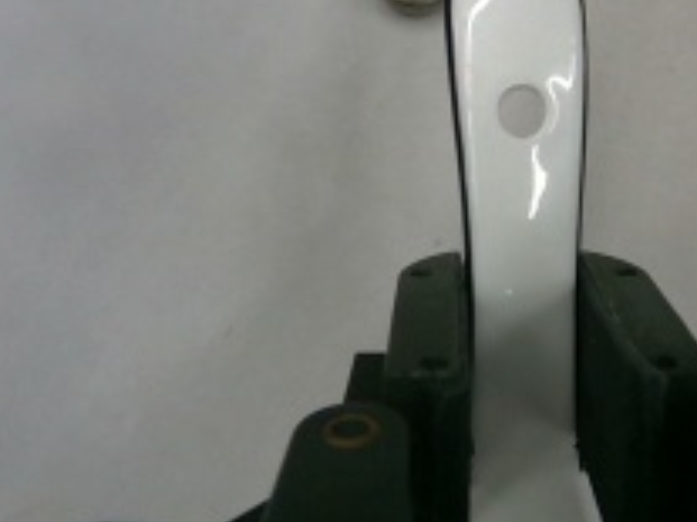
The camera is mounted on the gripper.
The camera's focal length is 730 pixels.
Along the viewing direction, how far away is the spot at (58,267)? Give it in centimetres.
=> 13.9 centimetres from the camera.
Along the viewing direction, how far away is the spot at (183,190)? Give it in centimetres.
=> Depth: 13.9 centimetres.
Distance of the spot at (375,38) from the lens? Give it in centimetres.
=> 13.9 centimetres.
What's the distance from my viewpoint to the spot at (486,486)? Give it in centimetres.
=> It's roughly 8.3 centimetres from the lens.
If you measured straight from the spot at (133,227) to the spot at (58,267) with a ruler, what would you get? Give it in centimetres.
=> Close to 1.5 centimetres.
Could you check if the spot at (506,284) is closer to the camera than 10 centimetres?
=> Yes
